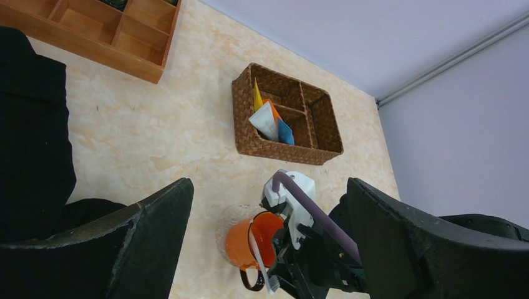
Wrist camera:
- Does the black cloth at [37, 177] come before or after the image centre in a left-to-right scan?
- before
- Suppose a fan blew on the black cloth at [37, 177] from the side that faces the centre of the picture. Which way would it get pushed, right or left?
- left
